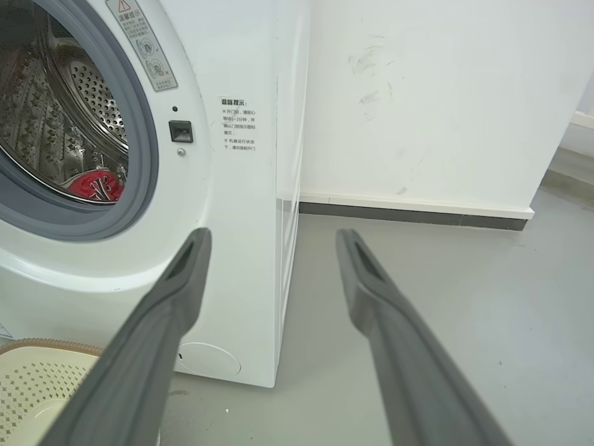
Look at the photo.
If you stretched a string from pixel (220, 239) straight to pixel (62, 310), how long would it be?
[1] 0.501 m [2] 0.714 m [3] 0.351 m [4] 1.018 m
3
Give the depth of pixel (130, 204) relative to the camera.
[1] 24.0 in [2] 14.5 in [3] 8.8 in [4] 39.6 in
2
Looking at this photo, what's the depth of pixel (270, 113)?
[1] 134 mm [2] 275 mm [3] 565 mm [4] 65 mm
2
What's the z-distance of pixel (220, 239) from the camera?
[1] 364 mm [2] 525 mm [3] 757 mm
1
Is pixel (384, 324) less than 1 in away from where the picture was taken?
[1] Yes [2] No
2
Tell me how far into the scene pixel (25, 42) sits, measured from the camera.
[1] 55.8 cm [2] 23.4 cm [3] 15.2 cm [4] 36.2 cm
1
